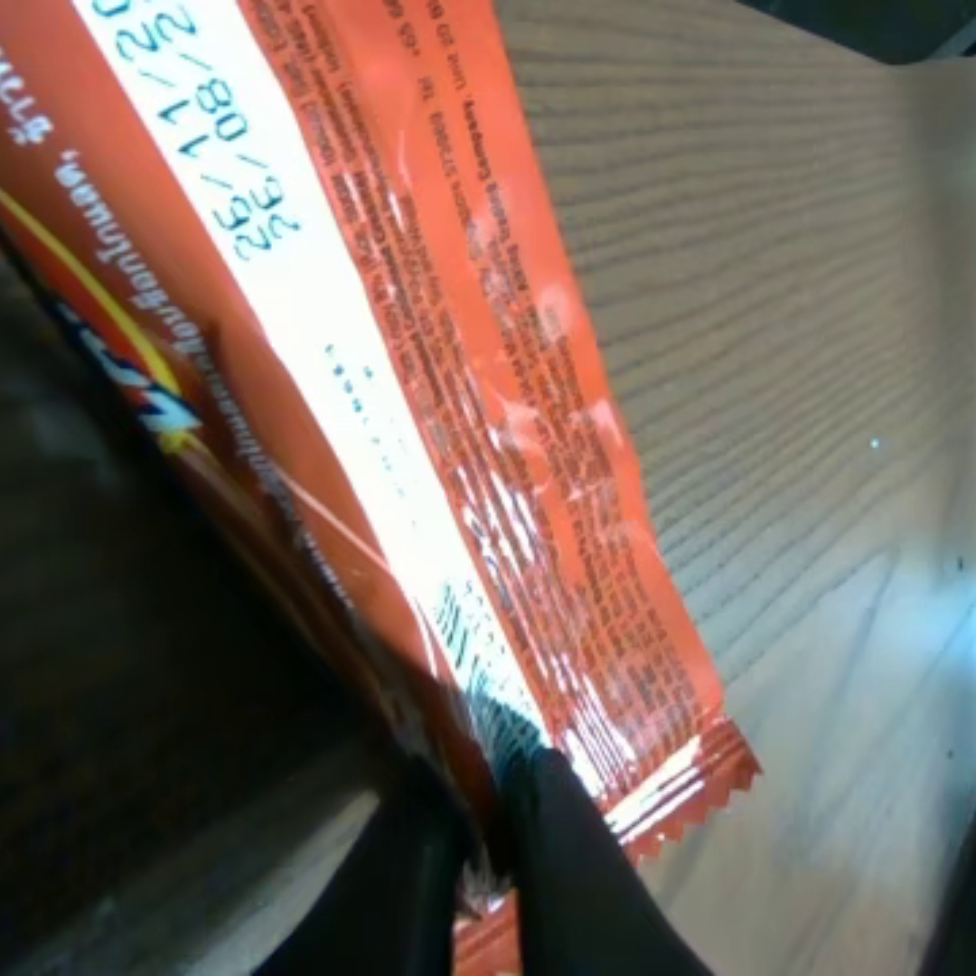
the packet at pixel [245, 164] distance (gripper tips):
3 inches
